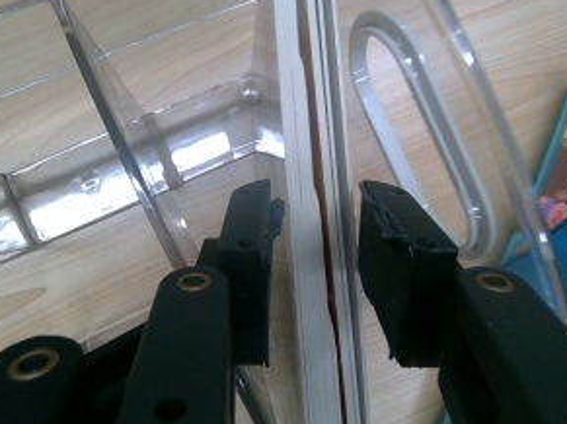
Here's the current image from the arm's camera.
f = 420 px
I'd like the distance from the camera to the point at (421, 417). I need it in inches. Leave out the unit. 9.9
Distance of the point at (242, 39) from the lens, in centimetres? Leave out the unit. 23.6
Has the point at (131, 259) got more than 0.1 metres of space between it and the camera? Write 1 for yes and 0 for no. 1
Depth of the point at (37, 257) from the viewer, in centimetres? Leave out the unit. 22.1
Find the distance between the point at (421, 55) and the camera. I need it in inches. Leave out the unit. 4.2
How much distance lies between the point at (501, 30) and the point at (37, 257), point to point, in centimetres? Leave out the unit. 29.9
